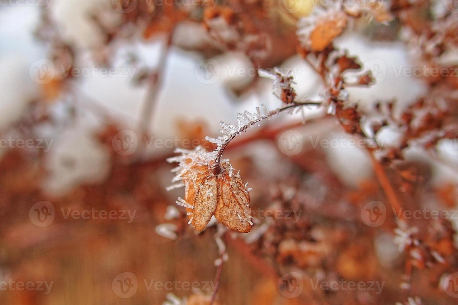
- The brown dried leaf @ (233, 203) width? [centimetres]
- 0.8 cm
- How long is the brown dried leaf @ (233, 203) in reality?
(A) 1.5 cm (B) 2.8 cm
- A
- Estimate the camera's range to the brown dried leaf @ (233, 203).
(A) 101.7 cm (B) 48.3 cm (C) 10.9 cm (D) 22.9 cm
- C
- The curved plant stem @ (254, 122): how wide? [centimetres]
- 0.1 cm
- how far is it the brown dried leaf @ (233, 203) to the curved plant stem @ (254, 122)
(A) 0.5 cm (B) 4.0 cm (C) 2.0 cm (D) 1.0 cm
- C
